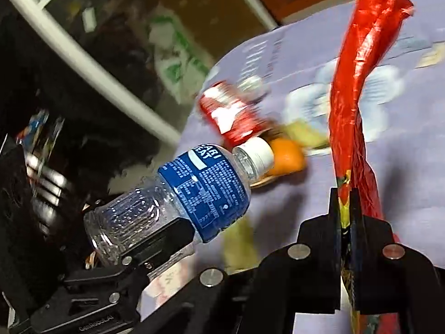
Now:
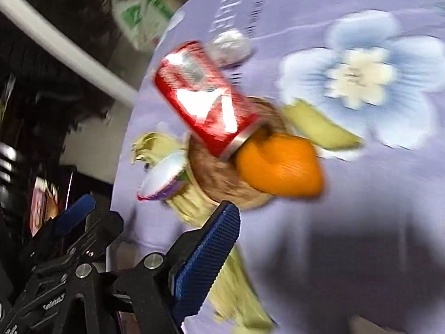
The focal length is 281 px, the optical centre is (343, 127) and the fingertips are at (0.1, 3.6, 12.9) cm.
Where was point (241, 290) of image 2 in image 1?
[248, 249]
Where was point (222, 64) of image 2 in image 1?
[245, 100]
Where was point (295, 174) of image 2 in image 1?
[285, 161]
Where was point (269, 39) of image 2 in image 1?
[280, 82]
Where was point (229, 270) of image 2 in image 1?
[242, 234]
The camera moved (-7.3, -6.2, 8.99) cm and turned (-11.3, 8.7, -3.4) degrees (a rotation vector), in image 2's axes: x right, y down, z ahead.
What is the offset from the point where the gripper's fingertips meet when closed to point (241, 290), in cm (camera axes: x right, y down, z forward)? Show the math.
Match in image 1: (248, 249)
Lens distortion: too large to triangulate
Depth ~ 19.9 cm
Right of the camera ~ -8.7 cm
Down from the camera ~ 13.9 cm
Offset = (right, down, depth) - fingertips = (-8.7, 13.9, 19.9) - (0.1, 3.6, 12.9) = (-8.8, 10.3, 7.0) cm
Would closing now pinch that exact spot? no
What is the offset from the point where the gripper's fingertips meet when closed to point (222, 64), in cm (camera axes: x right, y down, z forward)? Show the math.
Match in image 1: (245, 100)
Lens distortion: too large to triangulate
Depth ~ 29.3 cm
Right of the camera ~ -13.7 cm
Down from the camera ~ -7.2 cm
Offset = (right, down, depth) - fingertips = (-13.7, -7.2, 29.3) - (0.1, 3.6, 12.9) = (-13.8, -10.8, 16.4) cm
Would closing now pinch that exact spot? no
